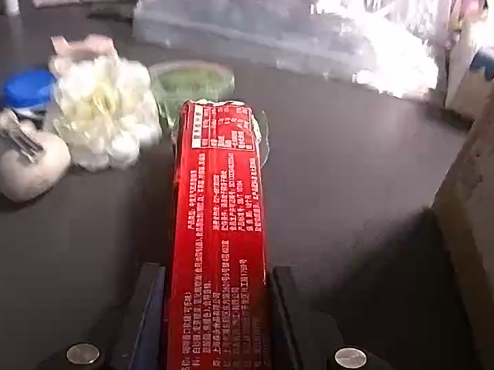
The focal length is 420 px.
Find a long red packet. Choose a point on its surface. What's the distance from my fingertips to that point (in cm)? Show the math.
Where the fingertips would meet: pixel (212, 285), depth ≈ 12.9 cm
Long red packet: pixel (218, 224), depth ≈ 12.8 cm
Ahead = object depth − fingertip depth = 12.8 − 12.9 = -0.1 cm
Right of the fingertips ≈ 0.2 cm
Down from the fingertips ≈ -2.0 cm
Distance = √(ahead² + right² + down²) = √((-0.1)² + 0.2² + (-2.0)²) = 2.0 cm
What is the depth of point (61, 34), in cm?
28.8
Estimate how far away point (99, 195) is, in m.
0.174
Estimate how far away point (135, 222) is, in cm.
16.5
